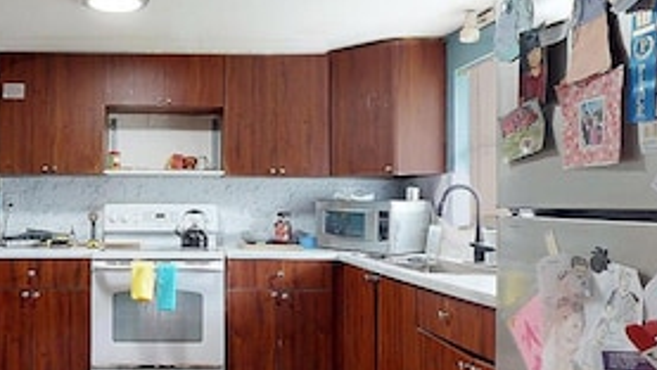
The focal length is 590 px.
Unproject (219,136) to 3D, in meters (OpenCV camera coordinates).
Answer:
(-0.77, -0.33, 3.94)

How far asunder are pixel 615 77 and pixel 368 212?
2.53 metres

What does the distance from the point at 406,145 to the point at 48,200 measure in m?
2.34

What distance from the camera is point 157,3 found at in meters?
2.71

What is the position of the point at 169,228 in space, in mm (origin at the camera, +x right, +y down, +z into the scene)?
(-1085, 295, 3804)

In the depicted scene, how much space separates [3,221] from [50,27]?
1.46 m

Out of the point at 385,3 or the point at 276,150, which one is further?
the point at 276,150

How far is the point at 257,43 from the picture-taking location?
3562 millimetres

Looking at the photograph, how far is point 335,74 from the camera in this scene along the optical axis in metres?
3.88

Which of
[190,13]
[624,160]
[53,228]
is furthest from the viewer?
[53,228]

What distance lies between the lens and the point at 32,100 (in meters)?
3.37

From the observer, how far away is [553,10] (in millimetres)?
1291

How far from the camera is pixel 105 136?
352 cm

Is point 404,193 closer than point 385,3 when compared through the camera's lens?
No

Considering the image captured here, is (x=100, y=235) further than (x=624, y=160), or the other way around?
(x=100, y=235)

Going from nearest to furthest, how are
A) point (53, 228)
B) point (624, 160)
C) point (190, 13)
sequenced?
1. point (624, 160)
2. point (190, 13)
3. point (53, 228)

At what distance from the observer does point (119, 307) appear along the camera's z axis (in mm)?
3147

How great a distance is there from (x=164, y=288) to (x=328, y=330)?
0.99 m

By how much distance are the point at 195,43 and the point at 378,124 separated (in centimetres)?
121

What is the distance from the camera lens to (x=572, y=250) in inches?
46.7

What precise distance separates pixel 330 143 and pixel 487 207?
104cm

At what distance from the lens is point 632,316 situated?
1053 mm

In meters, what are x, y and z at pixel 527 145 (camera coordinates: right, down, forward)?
(0.37, -0.08, 1.33)
